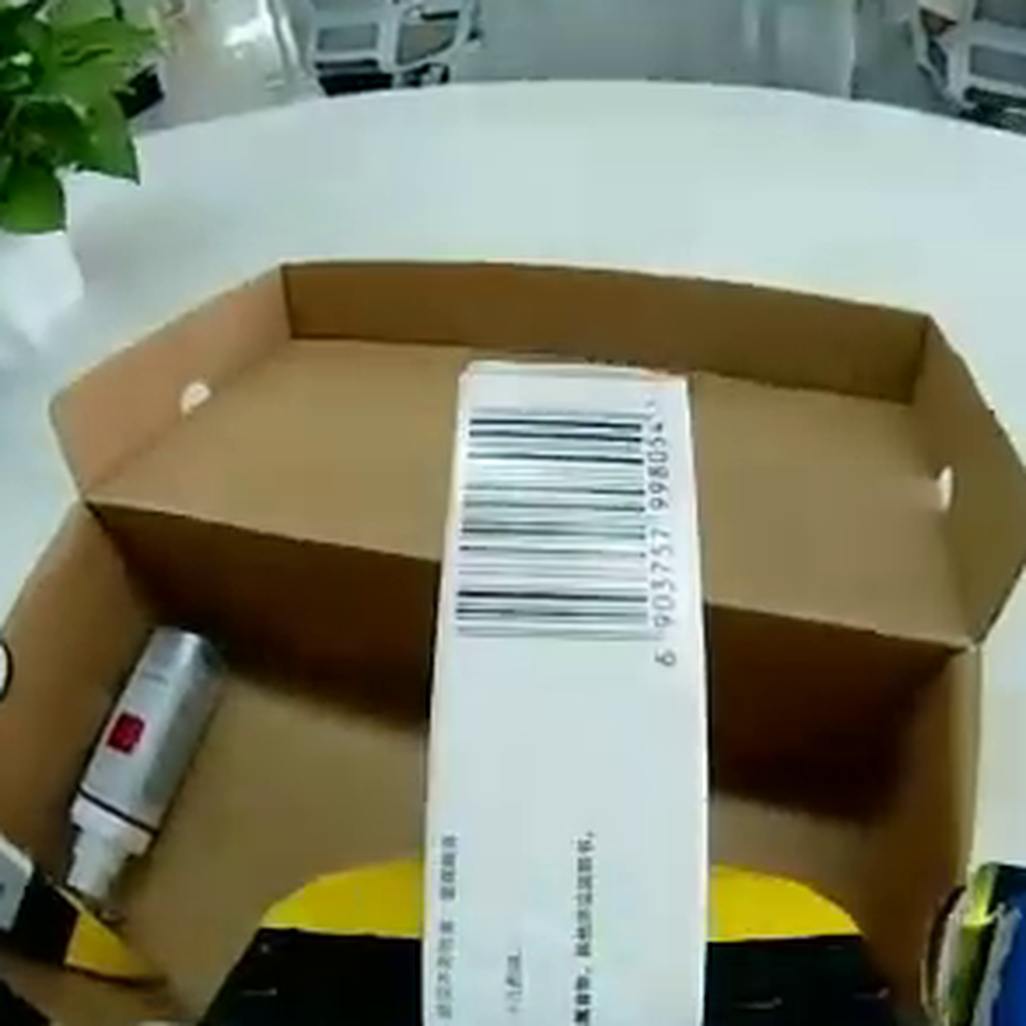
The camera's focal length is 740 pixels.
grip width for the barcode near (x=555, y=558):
2.2 centimetres
